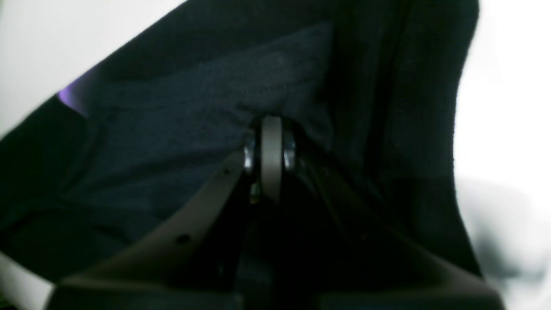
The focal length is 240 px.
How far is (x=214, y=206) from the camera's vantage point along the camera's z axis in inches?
2.70

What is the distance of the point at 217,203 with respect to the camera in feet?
0.231
